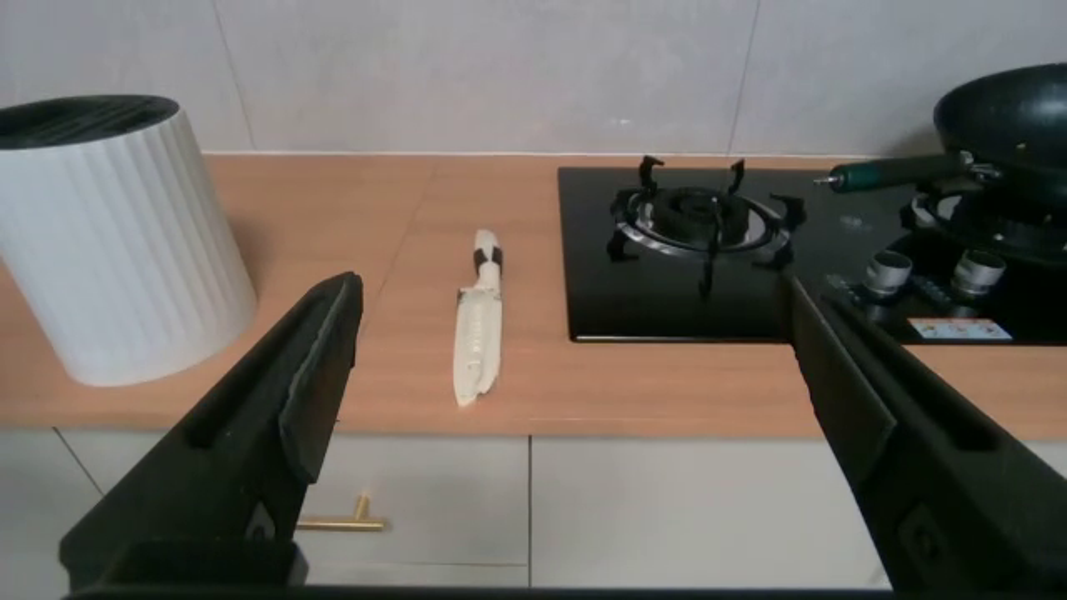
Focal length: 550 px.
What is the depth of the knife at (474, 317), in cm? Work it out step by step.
Real size: about 4.1 cm
Edge pixels: (457, 317), (501, 319)
Size in pixels = sqrt((501 - 457)^2 + (319 - 317)^2) = 44 px
Distance from the camera = focal length * real size / size in pixels = 550 * 4.1 / 44 = 51.2 cm
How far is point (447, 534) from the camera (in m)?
0.57
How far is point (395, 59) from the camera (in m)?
0.83
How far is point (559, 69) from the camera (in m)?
0.84
